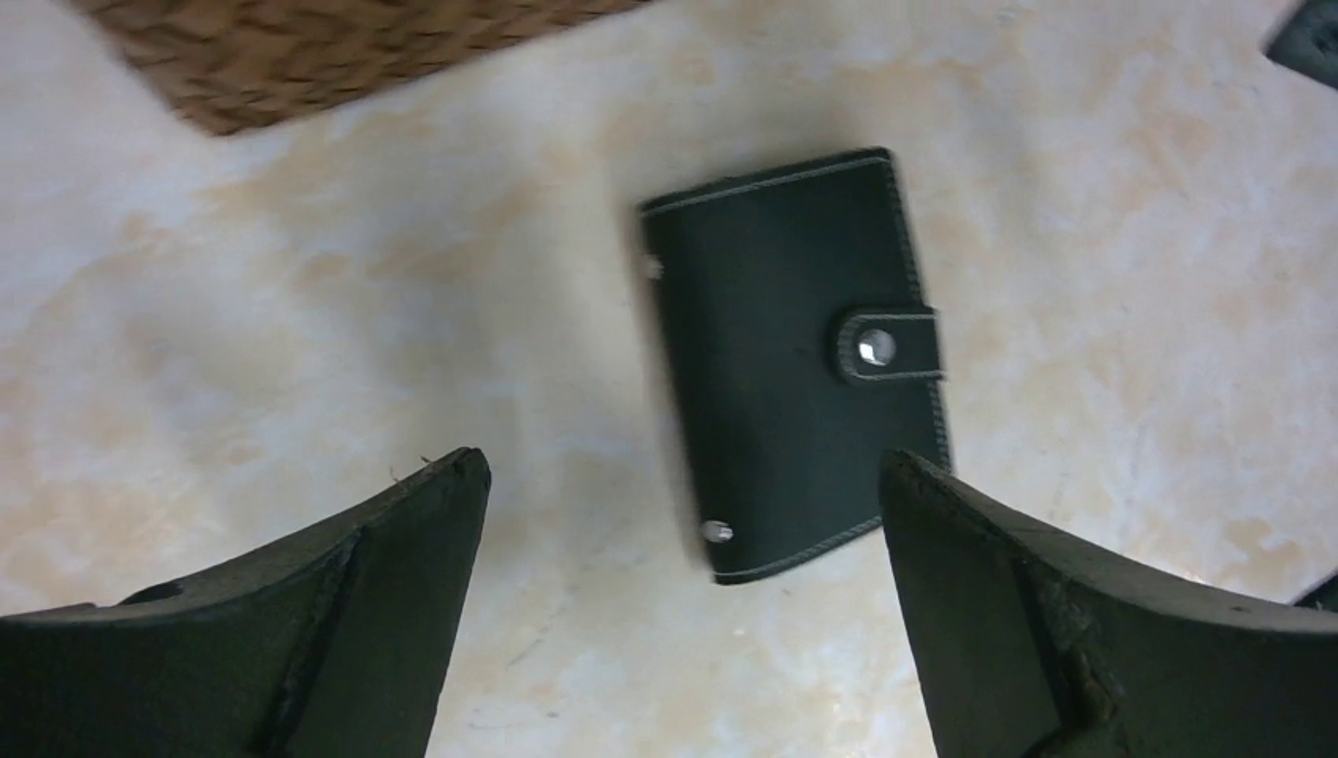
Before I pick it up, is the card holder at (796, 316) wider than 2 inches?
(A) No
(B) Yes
(B)
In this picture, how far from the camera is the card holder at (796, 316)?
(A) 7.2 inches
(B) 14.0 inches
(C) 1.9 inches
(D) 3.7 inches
(A)
